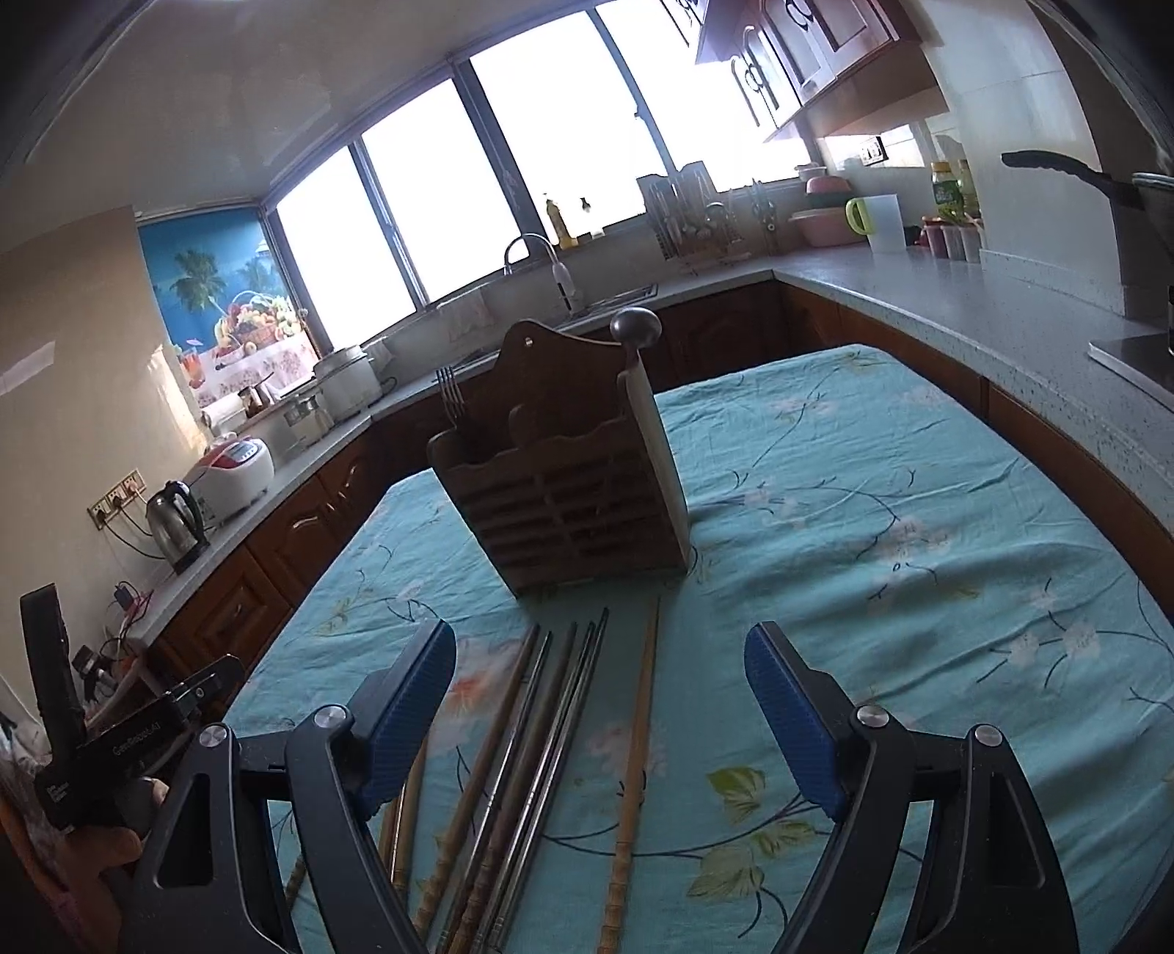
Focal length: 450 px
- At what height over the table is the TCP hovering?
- about 10.8 centimetres
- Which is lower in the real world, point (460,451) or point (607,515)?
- point (607,515)
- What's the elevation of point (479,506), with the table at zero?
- about 8.2 centimetres
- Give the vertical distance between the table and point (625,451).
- about 9.4 centimetres
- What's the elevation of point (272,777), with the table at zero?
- about 15.4 centimetres
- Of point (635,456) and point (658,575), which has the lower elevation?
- point (658,575)
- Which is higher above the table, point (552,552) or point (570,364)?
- point (570,364)
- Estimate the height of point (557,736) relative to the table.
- about 0.0 centimetres
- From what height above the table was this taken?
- about 19.9 centimetres
